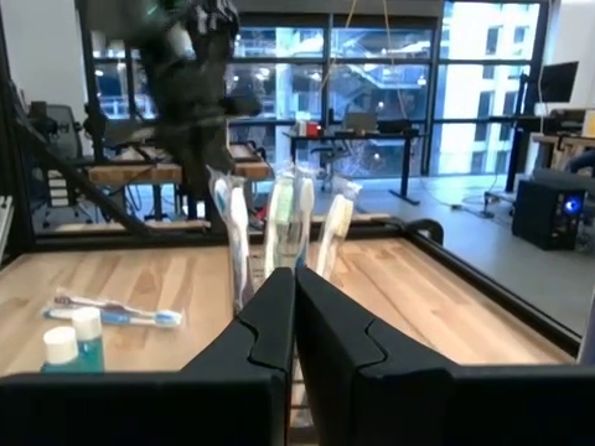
- Tell me the distance from the viewpoint to the point at (562,330). (Unit: centimeters) No need to be exact.
- 47 cm
- What's the z-distance of the point at (594,182) from the camera? (Unit: centimeters) No need to be exact.
- 293 cm
- Please identify which of the point at (454,61) and the point at (308,352) is nearest the camera.
- the point at (308,352)
- In terms of depth, which comes first from the camera: the point at (155,416) or the point at (149,250)?
- the point at (155,416)
- Depth of the point at (280,57) from the viewer? (Unit: centimeters) No need to be exact.
- 415 cm
- what is distance between the point at (280,57) and the point at (308,352)
(Unit: centimeters) No need to be exact.
- 442 cm
